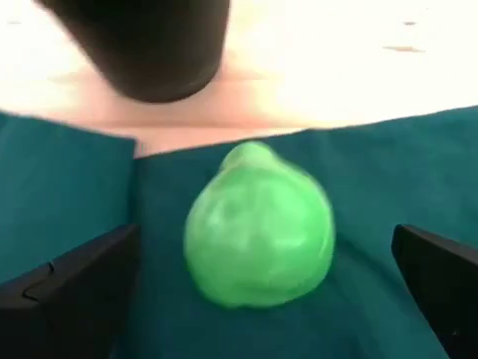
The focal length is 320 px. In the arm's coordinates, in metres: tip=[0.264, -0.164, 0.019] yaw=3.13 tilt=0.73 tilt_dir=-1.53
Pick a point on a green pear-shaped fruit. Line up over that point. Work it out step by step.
Green pear-shaped fruit: at (260, 222)
Going straight down, the gripper lands at: (265, 237)
Gap right in the picture: about -0.002 m
Gap up in the picture: about 0.001 m
Picture right, in the arm's axes = (cos(yaw), sin(yaw)) = (cos(3.13), sin(3.13)) = (-1.000, 0.012)
Picture up, in the arm's axes = (-sin(yaw), cos(yaw)) = (-0.012, -1.000)
Move = gap right * picture right + gap up * picture up = -0.002 * (-1.000, 0.012) + 0.001 * (-0.012, -1.000) = (0.002, -0.001) m
Goal = tip + move = (0.264, -0.164) + (0.002, -0.001) = (0.266, -0.165) m
Distance to move = sqrt(0.002^2 + (-0.001)^2) = 0.002 m
Lined up before moving (within 0.02 m)? 0.002 < 0.02, so yes
